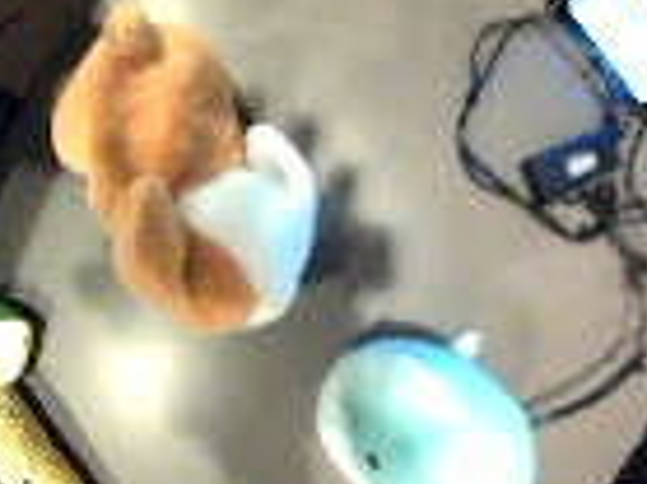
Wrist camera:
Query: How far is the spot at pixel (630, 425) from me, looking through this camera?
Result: 0.249 meters.
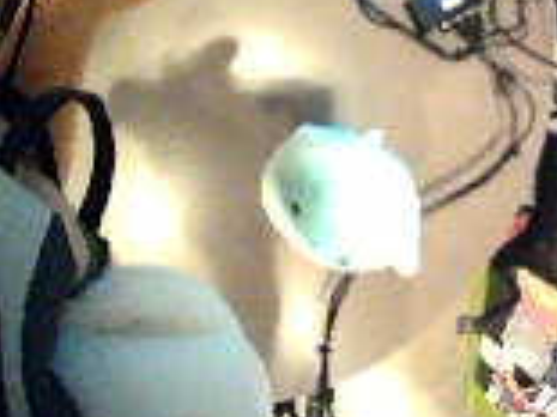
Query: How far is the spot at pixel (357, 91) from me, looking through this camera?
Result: 0.224 meters.
